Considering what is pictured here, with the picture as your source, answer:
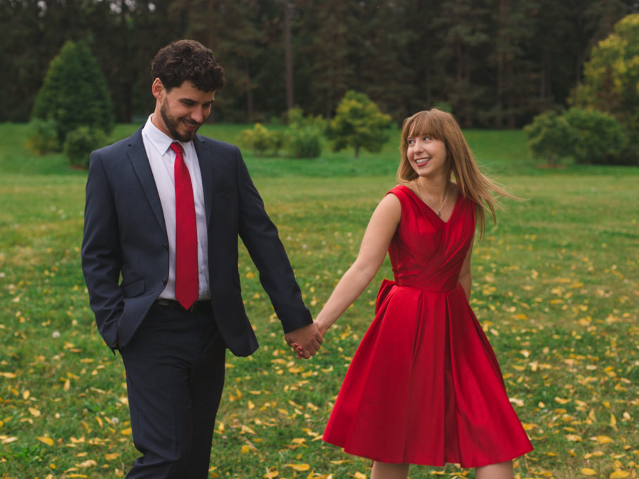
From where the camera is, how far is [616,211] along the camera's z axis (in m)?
18.8

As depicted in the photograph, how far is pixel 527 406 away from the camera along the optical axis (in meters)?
6.25

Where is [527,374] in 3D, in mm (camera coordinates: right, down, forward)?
(2155, 1405, 7079)

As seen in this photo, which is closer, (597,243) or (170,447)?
(170,447)

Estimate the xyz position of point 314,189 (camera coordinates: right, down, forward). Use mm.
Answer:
(-163, -1659, 22735)

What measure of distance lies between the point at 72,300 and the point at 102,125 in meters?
33.6

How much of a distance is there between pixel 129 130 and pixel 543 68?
39.5 m

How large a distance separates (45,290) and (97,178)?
6796 millimetres

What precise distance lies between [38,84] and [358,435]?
2330 inches

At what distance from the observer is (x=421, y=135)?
375 centimetres

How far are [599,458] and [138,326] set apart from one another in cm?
383

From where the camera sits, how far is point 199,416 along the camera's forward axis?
344cm

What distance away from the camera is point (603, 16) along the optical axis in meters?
60.1

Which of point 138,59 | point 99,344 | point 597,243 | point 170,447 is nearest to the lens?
point 170,447

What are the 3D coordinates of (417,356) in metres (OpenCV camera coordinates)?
(0.51, 0.61, 3.54)

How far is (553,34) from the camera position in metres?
64.1

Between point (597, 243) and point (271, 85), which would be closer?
point (597, 243)

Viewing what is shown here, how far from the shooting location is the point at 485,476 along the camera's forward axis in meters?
3.32

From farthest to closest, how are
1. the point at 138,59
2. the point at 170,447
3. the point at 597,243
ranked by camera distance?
the point at 138,59 → the point at 597,243 → the point at 170,447

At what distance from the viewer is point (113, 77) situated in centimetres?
5928

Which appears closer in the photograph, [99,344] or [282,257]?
[282,257]

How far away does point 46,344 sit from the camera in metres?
7.47

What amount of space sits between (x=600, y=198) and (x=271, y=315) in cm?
1623
